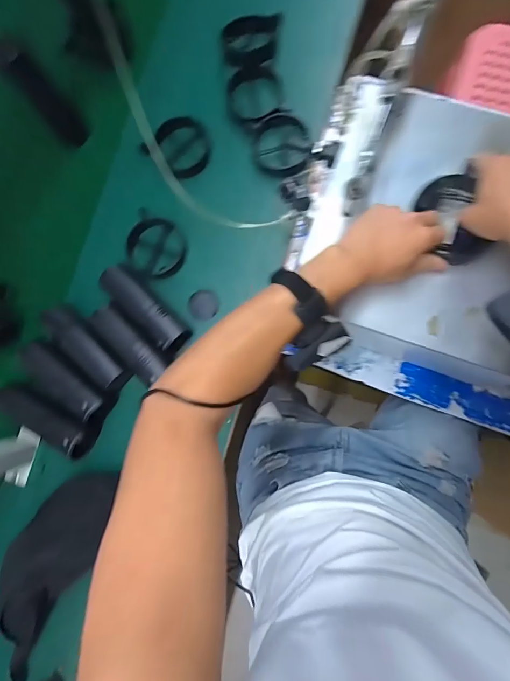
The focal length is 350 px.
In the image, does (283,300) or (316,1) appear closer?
(283,300)

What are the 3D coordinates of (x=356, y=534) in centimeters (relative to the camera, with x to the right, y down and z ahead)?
(11.2, 21.4, 38.3)

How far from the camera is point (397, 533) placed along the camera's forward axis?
0.379 metres

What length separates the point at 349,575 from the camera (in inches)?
12.78

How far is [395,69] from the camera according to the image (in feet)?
1.197

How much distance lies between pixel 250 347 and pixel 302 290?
0.077 m

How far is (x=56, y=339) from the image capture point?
1.724ft

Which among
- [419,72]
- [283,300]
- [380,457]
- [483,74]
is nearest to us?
[283,300]

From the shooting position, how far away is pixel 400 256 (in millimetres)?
353

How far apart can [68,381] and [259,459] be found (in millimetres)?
326

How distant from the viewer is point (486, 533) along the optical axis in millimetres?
1038

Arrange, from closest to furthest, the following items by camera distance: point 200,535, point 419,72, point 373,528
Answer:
point 200,535 → point 373,528 → point 419,72

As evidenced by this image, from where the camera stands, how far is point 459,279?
1.253 feet

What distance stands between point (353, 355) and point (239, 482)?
11.35 inches

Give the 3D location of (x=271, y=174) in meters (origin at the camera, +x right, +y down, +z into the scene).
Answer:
(0.031, -0.302, 0.629)

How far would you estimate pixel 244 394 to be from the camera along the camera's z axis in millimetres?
300

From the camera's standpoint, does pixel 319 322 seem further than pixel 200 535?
Yes

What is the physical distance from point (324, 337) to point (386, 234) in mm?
122

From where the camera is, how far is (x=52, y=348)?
52.5 centimetres

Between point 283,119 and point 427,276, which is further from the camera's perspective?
point 283,119

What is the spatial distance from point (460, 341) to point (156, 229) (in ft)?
1.562

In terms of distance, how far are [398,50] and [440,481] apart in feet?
1.754

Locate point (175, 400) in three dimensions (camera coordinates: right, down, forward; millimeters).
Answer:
(-62, 47, 273)
